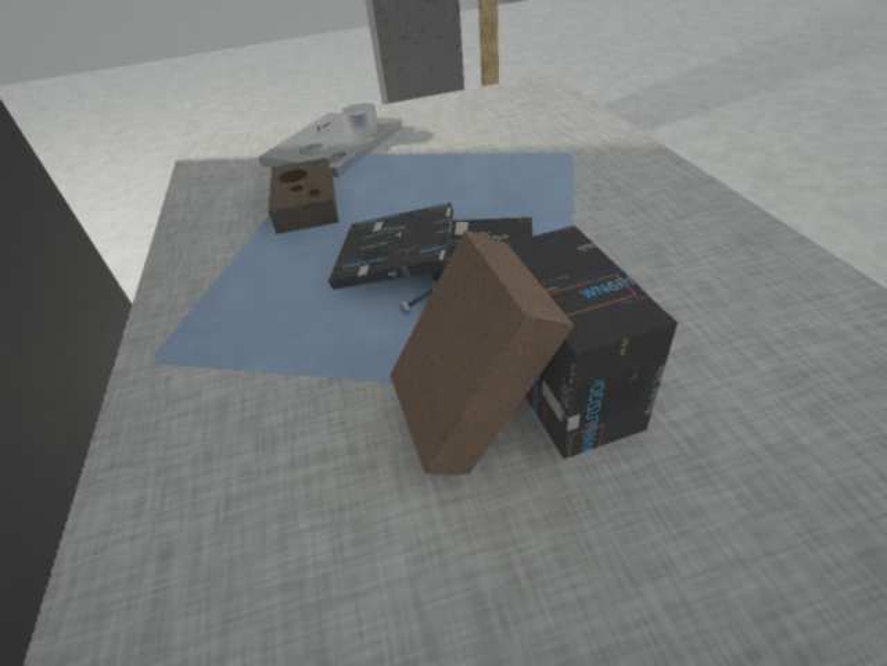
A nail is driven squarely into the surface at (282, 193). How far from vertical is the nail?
approximately 0°

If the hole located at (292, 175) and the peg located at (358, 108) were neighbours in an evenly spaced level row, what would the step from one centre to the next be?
approximately 18 cm

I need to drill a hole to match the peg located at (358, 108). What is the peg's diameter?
approximately 5 cm

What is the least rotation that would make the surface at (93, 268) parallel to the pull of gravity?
approximately 0°

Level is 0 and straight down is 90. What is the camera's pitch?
approximately 42°

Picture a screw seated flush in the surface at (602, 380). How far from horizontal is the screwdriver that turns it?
approximately 0°

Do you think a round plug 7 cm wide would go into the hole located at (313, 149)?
no

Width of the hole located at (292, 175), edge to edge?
approximately 4 cm

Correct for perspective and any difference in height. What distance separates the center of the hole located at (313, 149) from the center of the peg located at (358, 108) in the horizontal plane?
approximately 8 cm

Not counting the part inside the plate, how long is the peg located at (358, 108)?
approximately 3 cm

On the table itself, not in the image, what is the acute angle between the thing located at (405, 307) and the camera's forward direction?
approximately 52°

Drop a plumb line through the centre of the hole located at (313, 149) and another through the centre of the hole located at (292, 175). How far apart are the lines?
approximately 12 cm

